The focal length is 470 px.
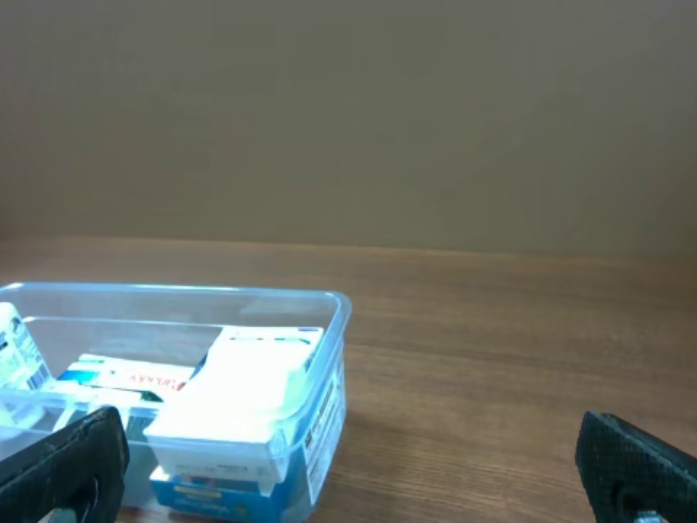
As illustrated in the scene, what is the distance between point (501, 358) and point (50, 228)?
2.651ft

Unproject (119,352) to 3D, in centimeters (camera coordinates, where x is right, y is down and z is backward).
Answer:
(-20.4, 8.1, -42.8)

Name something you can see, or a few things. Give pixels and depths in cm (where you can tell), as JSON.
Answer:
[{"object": "plain beige wall", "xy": [369, 118], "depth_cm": 57.5}, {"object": "container", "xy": [325, 314]}]

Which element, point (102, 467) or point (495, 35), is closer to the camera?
point (102, 467)

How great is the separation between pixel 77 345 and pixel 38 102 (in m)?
0.482

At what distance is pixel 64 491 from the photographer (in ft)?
0.251

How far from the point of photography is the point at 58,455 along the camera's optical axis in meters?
0.074

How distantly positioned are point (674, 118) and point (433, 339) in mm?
343

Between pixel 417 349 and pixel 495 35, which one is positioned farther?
pixel 495 35

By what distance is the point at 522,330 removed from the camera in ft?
1.451

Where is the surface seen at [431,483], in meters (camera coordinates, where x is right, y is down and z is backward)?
(0.054, 0.143, -0.302)

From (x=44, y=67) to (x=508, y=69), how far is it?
0.644m

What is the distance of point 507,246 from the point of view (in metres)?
0.600

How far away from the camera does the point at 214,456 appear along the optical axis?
0.834ft

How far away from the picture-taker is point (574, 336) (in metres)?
0.426

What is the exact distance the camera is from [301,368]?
0.299 metres

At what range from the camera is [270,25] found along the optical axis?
55.9 centimetres

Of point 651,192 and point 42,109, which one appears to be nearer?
point 651,192
